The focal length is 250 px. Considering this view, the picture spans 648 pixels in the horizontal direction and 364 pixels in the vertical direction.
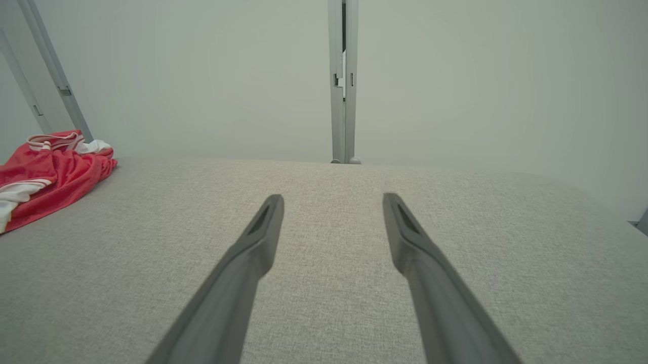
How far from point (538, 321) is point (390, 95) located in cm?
64.0

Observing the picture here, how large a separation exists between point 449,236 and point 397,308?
0.121 meters

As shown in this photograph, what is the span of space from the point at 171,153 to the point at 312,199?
2.678ft

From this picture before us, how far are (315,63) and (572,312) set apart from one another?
28.25 inches

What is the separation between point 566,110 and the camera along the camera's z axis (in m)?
0.655

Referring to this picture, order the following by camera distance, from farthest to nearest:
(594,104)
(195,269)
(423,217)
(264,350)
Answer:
(594,104), (423,217), (195,269), (264,350)

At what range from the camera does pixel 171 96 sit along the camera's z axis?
83.1cm

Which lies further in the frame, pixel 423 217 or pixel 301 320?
pixel 423 217

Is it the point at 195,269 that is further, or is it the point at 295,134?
the point at 295,134

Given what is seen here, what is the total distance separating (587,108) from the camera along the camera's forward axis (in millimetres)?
641

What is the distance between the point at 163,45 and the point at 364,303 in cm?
92.1

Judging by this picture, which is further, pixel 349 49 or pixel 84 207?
pixel 349 49

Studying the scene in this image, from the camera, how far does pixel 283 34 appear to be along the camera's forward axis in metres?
0.687

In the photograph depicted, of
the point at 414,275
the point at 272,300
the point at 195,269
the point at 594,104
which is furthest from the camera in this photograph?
the point at 594,104

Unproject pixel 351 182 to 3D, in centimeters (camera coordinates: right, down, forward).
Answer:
(4.5, 0.4, 41.3)

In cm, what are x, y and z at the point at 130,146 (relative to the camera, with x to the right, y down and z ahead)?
(-76.0, -13.2, 96.1)

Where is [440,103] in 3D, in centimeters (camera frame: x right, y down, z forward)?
(33.3, -22.1, 71.1)

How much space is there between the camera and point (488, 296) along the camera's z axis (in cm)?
22.5

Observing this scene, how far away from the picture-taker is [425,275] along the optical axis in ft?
0.234

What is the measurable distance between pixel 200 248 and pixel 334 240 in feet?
0.507

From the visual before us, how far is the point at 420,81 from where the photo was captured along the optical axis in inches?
27.33

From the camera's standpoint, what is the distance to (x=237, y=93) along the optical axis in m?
0.789

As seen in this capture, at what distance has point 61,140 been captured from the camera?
0.476 metres
